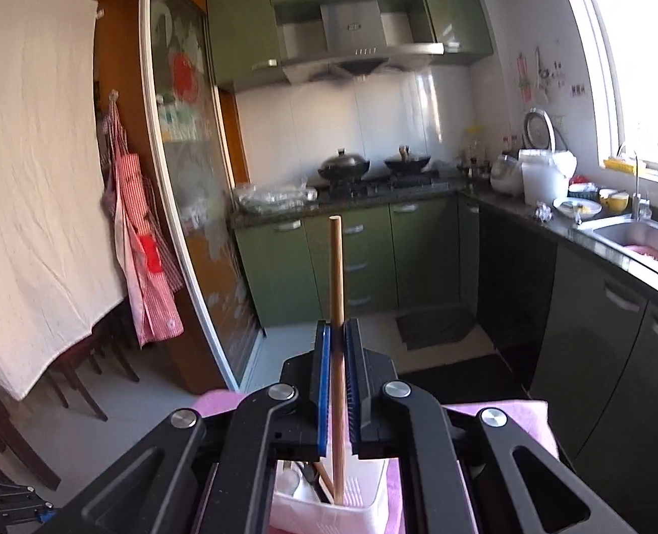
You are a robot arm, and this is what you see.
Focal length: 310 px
Depth ordering question: point 143,138 in front of point 217,47 relative to the camera? Return a boolean.
true
How long would a straight line from point 432,20 to point 207,359 be? Answer in centimeters. No need to be exact. Use a full sentence.
The distance from point 432,20 to point 207,359 is 227 cm.
Point 506,377 is how far from the camera? Answer in centimeters. No need to be exact. Use a full sentence.
The photo places point 506,377 at a depth of 125 cm.
I want to know how far point 359,397 is from the camera. Answer in centimeters. No need to be exact. Use a full sentence.
The estimated depth of point 359,397 from the camera is 8 cm.
If I'm looking through this camera, how far away is point 432,20? Answer in centimeters. No need to be exact. Use a full sentence.
Point 432,20 has a depth from the camera of 137 cm.
How distant is point 217,47 from point 359,397? Answer in centimeters. No need to be exact. Use a full sentence.
The distance of point 359,397 from point 217,47 is about 205 cm.
Between point 506,377 and point 143,138, what's the distance? Answer in centimeters. No need to be exact. Use a full sentence.
The direct distance between point 506,377 and point 143,138 works out to 192 cm.
